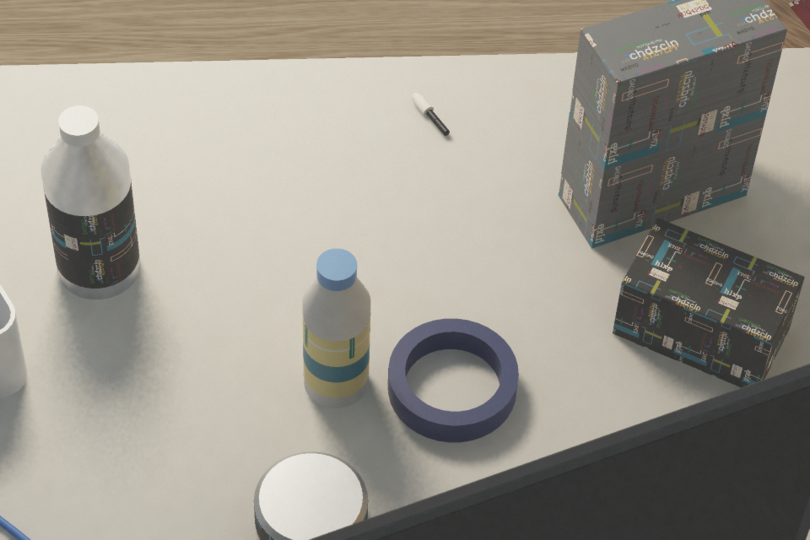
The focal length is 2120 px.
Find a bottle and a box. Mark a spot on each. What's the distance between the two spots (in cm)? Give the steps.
Bottle: pixel (336, 332), depth ~ 158.6 cm
Box: pixel (706, 305), depth ~ 164.9 cm
Gap across the image ~ 28.7 cm
Depth gap = 164.9 - 158.6 = 6.3 cm
Distance = sqrt(gap across the image**2 + depth gap**2) = sqrt(28.7**2 + 6.3**2) = 29.4 cm
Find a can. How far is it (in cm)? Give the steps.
Location: (308, 497)
Opposite edges: (254, 495), (367, 495)
Size in pixels = 367 - 254 = 113 px
Real size ~ 8.4 cm
Depth = focal length * real size / size in pixels = 2120 * 8.4 / 113 = 157.6 cm
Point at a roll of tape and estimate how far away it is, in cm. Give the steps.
Location: (458, 340)
Opposite edges: (388, 372), (516, 388)
Size in pixels = sqrt((516 - 388)**2 + (388 - 372)**2) = 129 px
Real size ~ 10.1 cm
Depth = focal length * real size / size in pixels = 2120 * 10.1 / 129 = 166.0 cm
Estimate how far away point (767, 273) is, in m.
1.670
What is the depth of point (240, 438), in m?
1.647
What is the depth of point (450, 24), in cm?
319.2
